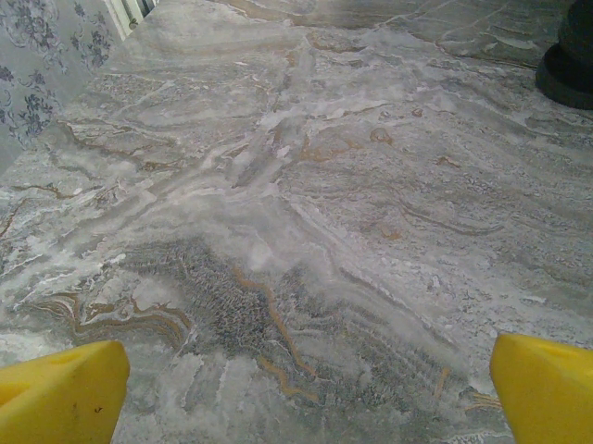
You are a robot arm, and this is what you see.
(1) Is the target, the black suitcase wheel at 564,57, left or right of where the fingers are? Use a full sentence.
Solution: To grasp the black suitcase wheel at 564,57, the jaws have to slide right.
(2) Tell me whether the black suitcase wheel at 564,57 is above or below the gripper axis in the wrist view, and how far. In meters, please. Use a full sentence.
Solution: In the wrist camera image, the vertical offset of the black suitcase wheel at 564,57 from the gripper's pointing line is 0.068 m up.
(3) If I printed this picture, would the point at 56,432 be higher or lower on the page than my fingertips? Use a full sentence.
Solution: In the picture, the point at 56,432 appears lower than the fingertips.
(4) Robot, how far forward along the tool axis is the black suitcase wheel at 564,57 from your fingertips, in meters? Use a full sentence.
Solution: The black suitcase wheel at 564,57 lies ahead of the gripper tips, along the gripper axis, by 0.174 m.
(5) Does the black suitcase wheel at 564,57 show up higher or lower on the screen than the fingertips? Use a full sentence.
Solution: In the image, the black suitcase wheel at 564,57 appears higher than the fingertips.
